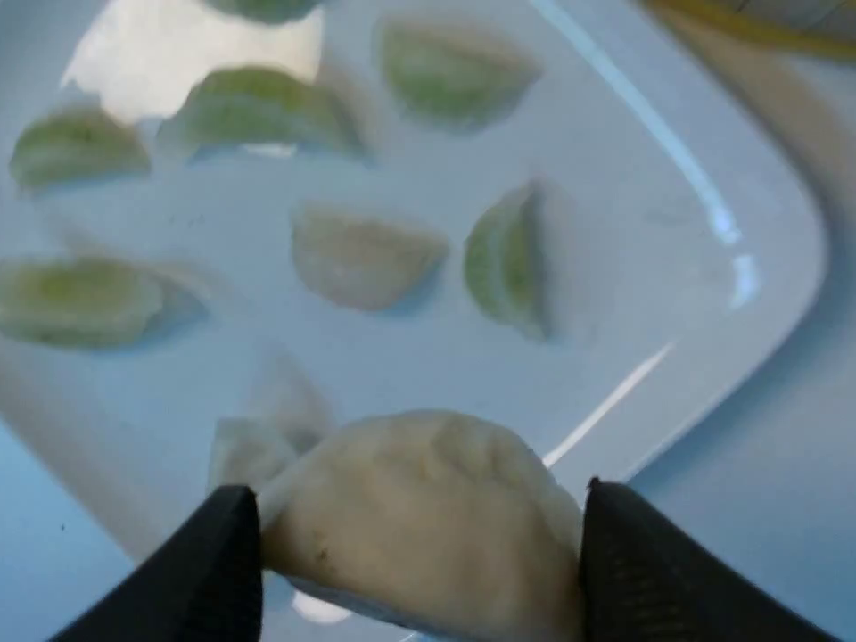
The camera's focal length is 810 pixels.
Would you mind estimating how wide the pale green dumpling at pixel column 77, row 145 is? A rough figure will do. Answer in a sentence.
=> I'd say 0.02 m.
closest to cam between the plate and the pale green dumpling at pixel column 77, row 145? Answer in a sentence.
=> The plate is in front.
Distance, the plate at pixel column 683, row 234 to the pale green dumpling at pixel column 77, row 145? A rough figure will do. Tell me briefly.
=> Roughly 0.19 m in a straight line.
